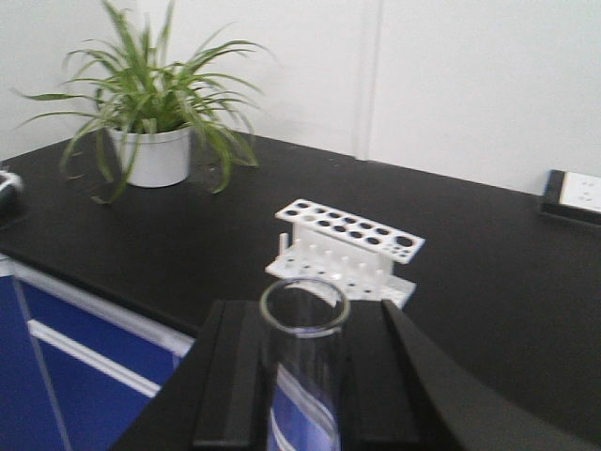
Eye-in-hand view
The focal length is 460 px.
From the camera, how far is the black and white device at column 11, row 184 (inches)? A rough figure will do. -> About 35in
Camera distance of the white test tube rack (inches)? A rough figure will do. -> About 27in
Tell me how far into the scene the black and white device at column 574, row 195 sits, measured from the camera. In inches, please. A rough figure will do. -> About 38in
